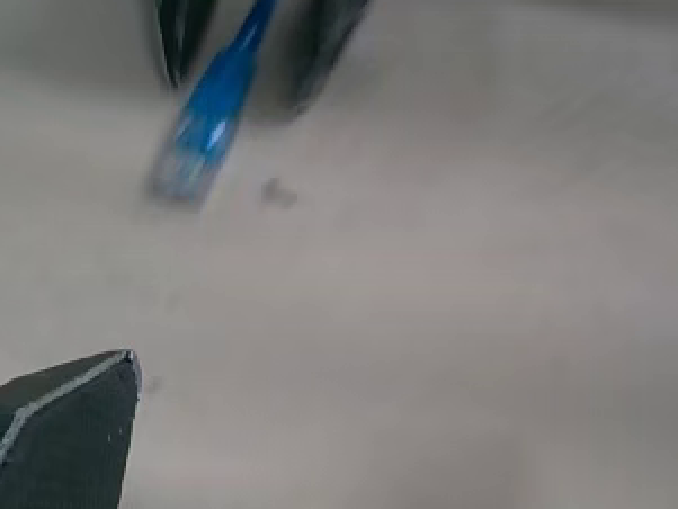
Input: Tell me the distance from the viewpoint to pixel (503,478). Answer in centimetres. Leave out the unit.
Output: 14.8
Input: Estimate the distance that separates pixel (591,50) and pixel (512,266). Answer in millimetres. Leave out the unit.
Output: 74
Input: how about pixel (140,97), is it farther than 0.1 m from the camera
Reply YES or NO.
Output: YES.
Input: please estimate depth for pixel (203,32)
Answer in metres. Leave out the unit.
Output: 0.221
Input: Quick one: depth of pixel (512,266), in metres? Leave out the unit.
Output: 0.181
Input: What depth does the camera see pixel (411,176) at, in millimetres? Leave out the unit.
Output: 197
